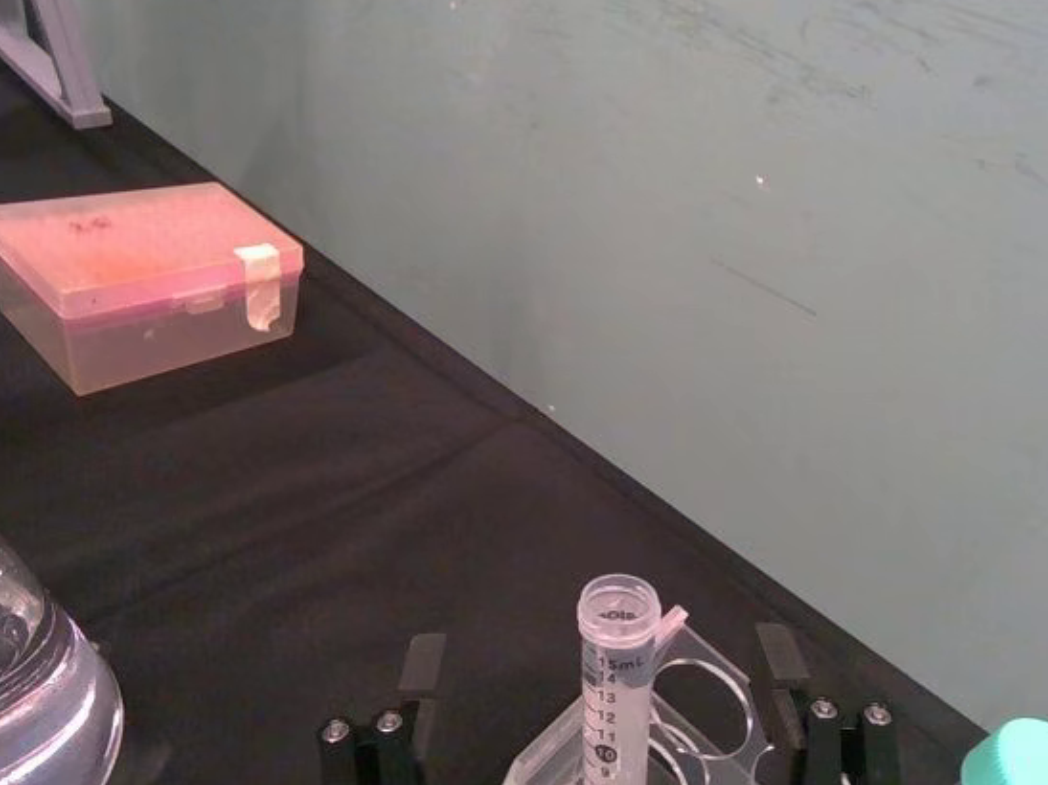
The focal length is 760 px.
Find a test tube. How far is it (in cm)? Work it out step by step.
Position in the image: (619, 607)
Endpoints: (583, 690), (650, 690)
Size in the image = 650 − 583 = 67 px
Physical size ≈ 1.5 cm
Distance = focal length × physical size ÷ size in the image = 760 × 1.5 ÷ 67 = 17.0 cm
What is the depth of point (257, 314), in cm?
38.7
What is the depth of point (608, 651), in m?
0.162
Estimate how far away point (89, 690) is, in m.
0.205
